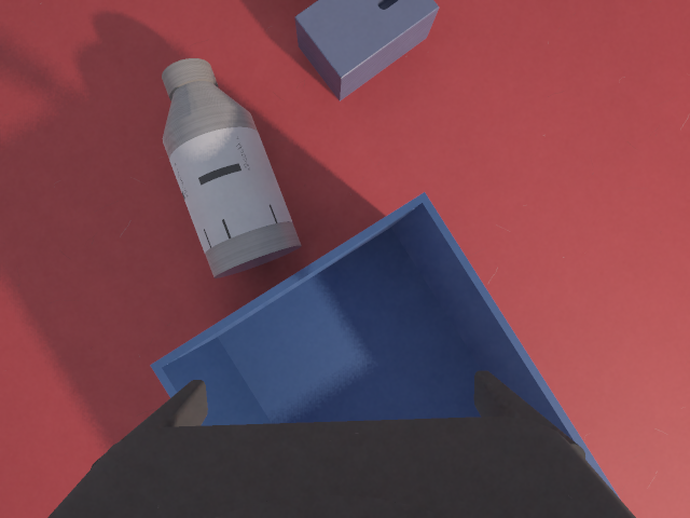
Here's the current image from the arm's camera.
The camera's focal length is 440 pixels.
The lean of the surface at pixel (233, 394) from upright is 0°.
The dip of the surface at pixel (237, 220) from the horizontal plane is 2°.
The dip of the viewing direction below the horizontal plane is 87°.
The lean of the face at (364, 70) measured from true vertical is 0°.
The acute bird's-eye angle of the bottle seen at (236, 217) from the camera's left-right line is 69°.
